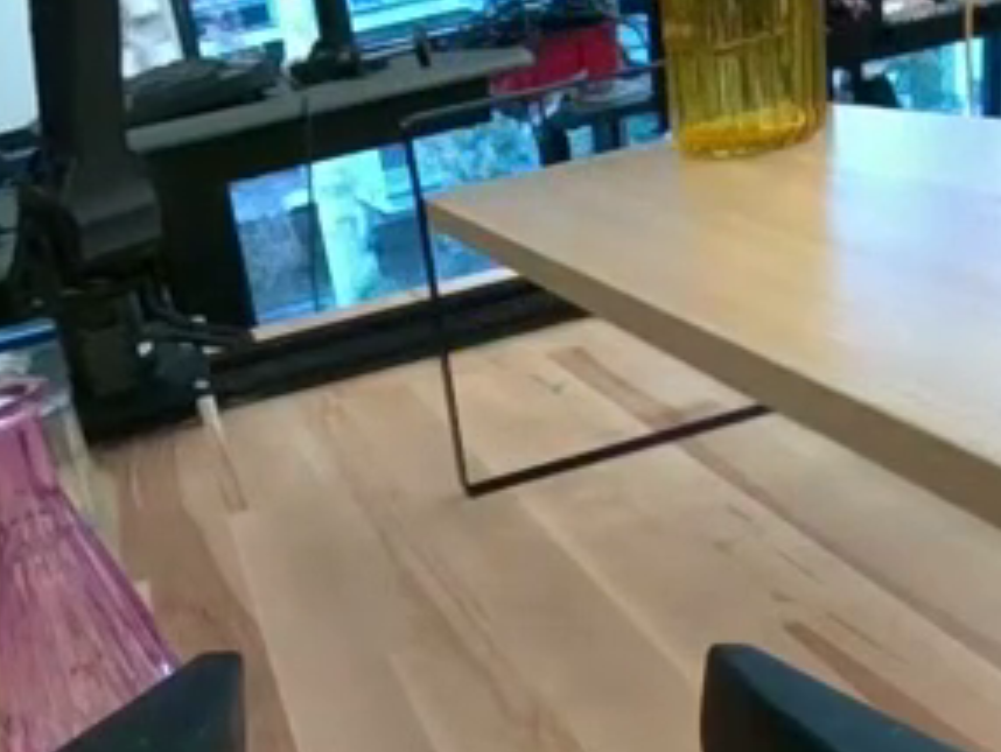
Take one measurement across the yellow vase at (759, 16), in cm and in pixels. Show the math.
Physical span ≈ 5.9 cm
Edge pixels: (664, 21), (821, 13)
Span in pixels = √((821 − 664)² + (21 − 13)²) = 157 px
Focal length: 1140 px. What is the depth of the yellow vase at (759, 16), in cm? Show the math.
Depth = focal length × physical span / span in pixels = 1140 × 5.9 / 157 = 42.8 cm
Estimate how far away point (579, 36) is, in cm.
279.3
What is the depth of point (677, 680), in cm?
39.5
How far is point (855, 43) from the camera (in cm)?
248.8
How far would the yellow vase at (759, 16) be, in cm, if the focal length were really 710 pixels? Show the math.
Depth = focal length × physical span / span in pixels = 710 × 5.9 / 157 = 26.7 cm
